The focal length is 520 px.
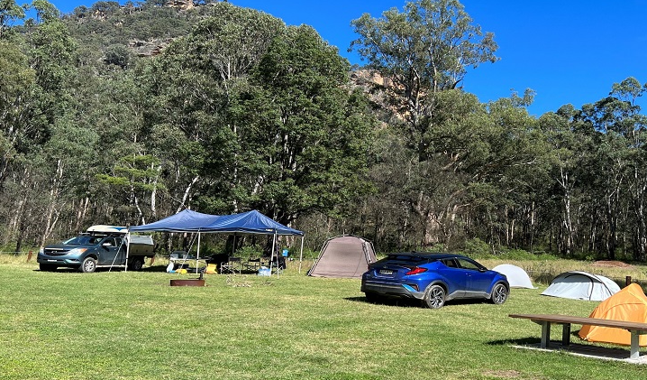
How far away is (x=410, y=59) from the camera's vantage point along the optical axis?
4435cm

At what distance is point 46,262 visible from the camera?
20911 mm

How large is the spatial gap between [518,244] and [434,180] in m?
36.4

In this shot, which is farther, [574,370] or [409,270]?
[409,270]

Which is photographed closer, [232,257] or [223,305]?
[223,305]

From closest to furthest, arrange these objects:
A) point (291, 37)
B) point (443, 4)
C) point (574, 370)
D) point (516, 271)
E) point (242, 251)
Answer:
point (574, 370) → point (516, 271) → point (242, 251) → point (291, 37) → point (443, 4)

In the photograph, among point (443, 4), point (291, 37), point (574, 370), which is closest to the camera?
point (574, 370)

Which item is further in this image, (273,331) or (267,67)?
(267,67)

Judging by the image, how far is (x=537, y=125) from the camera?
44.4m

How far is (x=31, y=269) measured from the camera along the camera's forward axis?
21.9 metres

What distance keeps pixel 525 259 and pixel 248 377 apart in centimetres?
4190

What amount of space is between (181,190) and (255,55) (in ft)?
41.5

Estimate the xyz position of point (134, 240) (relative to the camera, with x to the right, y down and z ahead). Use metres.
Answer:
(-8.36, 2.24, 23.90)

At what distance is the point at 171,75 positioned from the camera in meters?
36.6

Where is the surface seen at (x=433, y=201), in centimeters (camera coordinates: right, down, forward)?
(852, 89, 3982)

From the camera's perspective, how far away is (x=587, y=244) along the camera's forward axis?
66799 millimetres

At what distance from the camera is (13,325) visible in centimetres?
849

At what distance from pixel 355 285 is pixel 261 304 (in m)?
6.97

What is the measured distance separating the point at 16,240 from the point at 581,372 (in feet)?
138

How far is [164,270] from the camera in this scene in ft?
79.9

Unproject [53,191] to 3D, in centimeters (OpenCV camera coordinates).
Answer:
(-2134, 14, 4304)

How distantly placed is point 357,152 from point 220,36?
11.9 m

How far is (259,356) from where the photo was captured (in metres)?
6.72
